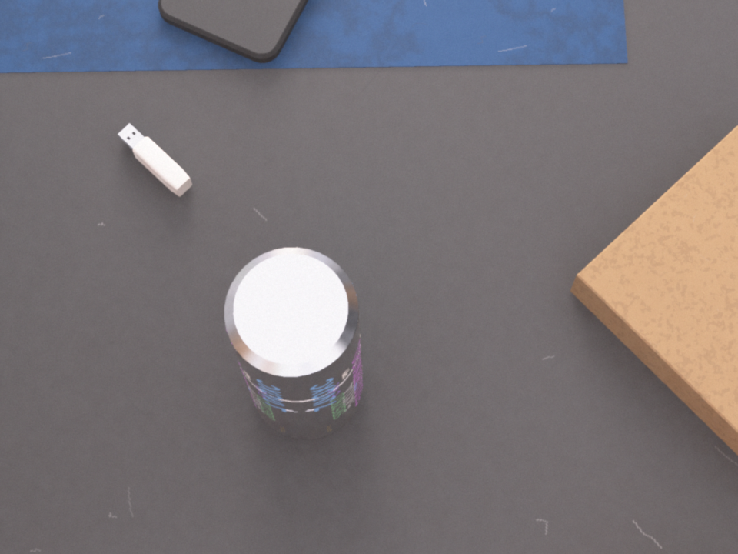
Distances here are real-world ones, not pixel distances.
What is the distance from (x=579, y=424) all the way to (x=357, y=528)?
0.378ft

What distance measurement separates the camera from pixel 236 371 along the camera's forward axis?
2.355 ft

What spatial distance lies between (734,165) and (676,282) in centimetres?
6.6

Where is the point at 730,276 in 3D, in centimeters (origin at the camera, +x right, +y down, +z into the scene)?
(16.9, 0.0, 70.1)

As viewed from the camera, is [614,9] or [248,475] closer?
[248,475]

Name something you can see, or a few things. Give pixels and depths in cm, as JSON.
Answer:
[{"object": "plug", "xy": [156, 161], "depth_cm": 73.7}]

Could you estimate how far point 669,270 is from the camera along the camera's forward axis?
702mm

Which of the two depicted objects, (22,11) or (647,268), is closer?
(647,268)

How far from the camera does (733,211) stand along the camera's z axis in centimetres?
71.1

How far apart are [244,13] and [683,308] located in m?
0.266

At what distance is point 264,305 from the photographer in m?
0.588

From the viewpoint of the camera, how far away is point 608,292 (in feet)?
2.294

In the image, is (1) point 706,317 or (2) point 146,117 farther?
(2) point 146,117

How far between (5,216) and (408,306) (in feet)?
0.671

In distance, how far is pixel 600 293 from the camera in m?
0.699

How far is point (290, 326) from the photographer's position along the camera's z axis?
0.585 meters

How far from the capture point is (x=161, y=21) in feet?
2.535

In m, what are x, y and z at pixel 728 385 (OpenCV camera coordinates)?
(0.164, 0.050, 0.685)
